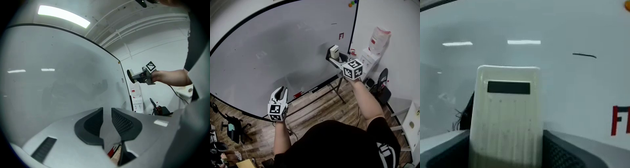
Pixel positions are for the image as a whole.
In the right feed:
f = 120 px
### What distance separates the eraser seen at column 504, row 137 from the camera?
Around 3.1 in.

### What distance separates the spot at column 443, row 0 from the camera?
Around 12.5 in.

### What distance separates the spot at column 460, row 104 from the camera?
Around 10.3 in.

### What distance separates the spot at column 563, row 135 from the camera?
Around 3.3 in.

